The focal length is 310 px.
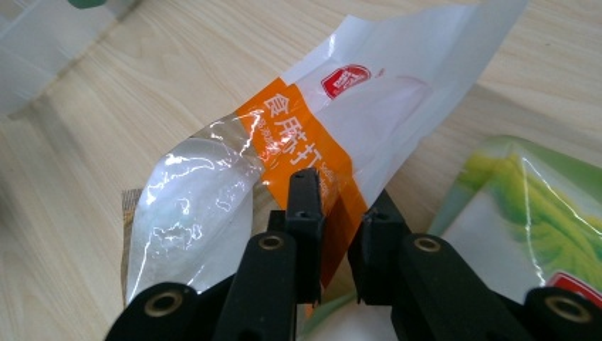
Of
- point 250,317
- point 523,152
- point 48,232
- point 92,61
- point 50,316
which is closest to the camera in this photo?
point 250,317

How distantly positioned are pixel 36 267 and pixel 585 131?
13.00 inches

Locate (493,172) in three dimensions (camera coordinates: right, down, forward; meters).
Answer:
(0.092, 0.001, 0.147)

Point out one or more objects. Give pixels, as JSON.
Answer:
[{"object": "red logo", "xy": [345, 81]}]

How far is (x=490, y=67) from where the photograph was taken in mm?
169

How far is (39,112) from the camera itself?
0.269 metres

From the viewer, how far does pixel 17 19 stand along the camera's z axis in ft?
0.748

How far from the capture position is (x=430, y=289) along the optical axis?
54 mm

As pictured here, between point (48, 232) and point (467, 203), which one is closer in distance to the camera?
point (467, 203)

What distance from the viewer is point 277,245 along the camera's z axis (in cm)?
6.9

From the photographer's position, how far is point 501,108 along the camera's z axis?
6.26 inches

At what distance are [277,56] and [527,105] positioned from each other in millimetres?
152

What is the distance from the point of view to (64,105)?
264 mm

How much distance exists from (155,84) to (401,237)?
0.764 feet

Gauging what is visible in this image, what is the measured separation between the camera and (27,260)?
0.211m

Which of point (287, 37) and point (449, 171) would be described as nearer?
point (449, 171)

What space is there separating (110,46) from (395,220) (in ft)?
1.010

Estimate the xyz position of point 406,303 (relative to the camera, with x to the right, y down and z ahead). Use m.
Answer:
(0.022, 0.027, 0.063)
